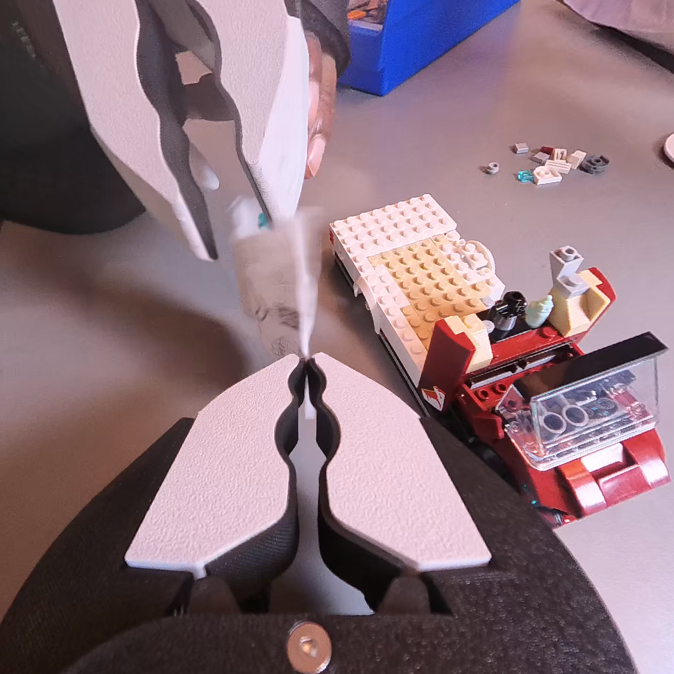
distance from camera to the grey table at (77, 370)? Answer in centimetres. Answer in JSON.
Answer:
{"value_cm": 20.0}
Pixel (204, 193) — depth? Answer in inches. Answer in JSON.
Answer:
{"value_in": 11.6}
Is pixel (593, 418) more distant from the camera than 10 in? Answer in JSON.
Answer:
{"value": false}
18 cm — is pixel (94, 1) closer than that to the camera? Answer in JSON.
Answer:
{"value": true}
